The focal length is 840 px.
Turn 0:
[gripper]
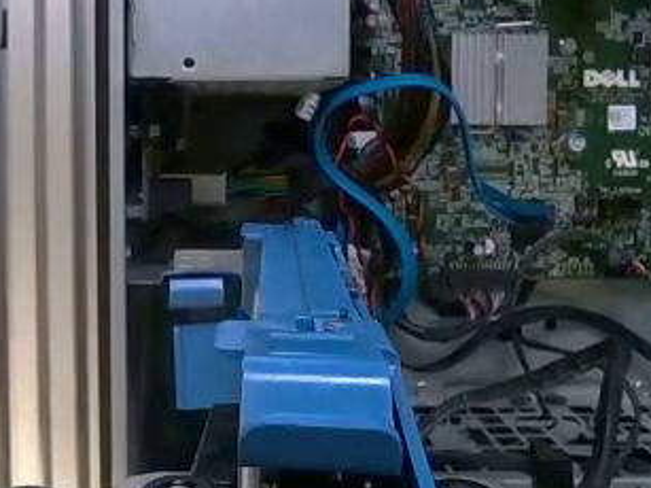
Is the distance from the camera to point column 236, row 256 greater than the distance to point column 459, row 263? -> No.
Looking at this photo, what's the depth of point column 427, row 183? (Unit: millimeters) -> 392 mm.
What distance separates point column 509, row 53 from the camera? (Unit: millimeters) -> 383 mm.
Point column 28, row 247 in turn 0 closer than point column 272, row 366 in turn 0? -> No.
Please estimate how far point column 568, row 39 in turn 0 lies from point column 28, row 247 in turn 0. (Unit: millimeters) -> 270 mm.
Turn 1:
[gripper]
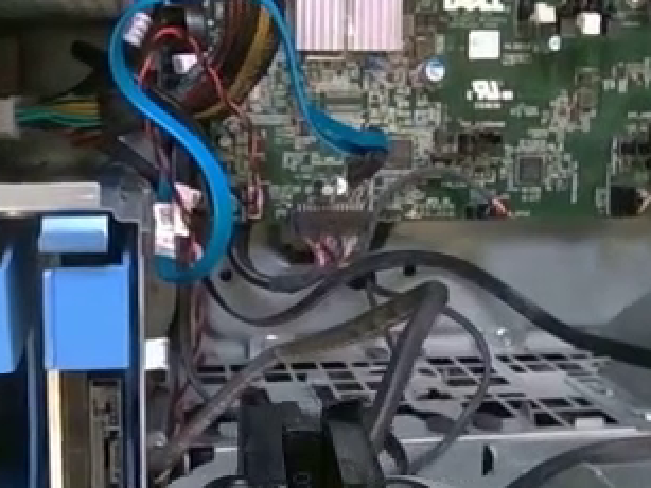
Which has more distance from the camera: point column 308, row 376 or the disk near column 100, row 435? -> Point column 308, row 376.
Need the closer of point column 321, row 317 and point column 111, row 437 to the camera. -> Point column 111, row 437.
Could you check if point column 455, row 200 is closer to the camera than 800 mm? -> Yes.
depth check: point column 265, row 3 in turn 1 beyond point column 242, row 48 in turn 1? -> No.
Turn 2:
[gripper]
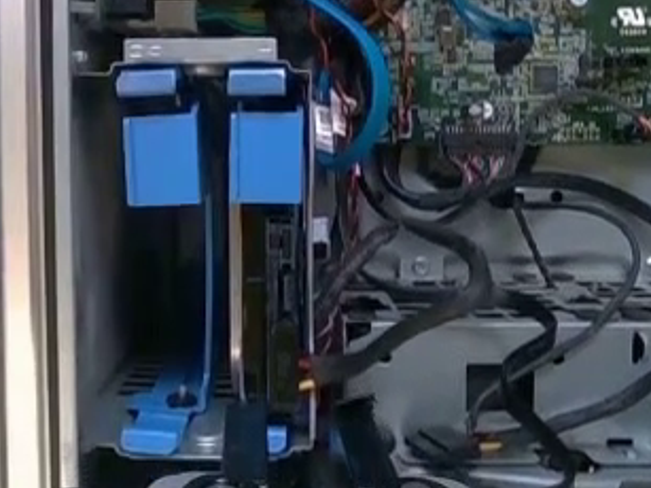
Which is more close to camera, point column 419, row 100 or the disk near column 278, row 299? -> The disk near column 278, row 299.
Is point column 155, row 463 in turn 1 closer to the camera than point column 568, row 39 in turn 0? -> Yes.
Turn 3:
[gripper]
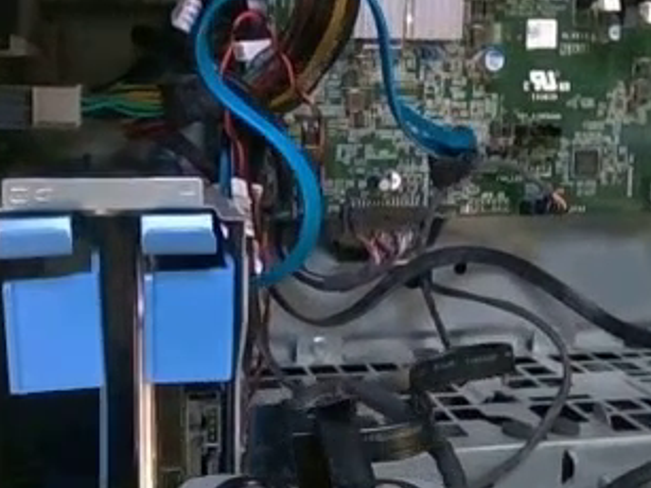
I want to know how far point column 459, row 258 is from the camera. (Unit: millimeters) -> 355 mm.
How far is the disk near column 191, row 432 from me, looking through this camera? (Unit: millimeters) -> 201 mm.
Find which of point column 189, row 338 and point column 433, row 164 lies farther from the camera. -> Point column 433, row 164.
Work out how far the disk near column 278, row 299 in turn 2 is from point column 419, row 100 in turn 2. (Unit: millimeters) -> 158 mm.
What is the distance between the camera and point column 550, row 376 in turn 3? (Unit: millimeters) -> 351 mm.
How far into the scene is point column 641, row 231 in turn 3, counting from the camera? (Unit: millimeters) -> 390 mm.
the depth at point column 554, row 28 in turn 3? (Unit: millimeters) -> 347 mm.
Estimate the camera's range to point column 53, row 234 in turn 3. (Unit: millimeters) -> 175 mm.
